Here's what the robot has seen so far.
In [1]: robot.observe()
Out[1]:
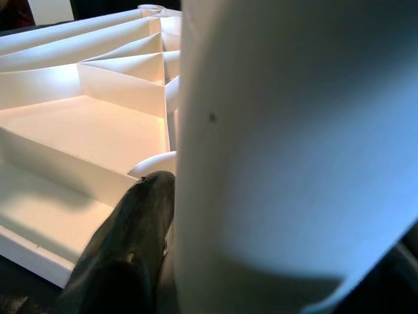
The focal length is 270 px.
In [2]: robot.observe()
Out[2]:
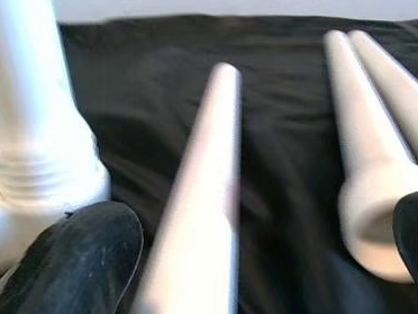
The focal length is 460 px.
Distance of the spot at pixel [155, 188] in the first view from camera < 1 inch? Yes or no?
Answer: No.
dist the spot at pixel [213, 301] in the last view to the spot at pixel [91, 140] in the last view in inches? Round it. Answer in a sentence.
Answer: It comes to 4 inches.
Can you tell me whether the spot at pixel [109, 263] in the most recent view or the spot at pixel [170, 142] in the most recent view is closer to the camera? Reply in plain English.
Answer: The spot at pixel [109, 263] in the most recent view, it seems.
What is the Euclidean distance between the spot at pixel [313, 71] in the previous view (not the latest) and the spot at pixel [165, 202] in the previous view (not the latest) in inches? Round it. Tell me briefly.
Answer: Approximately 2 inches.
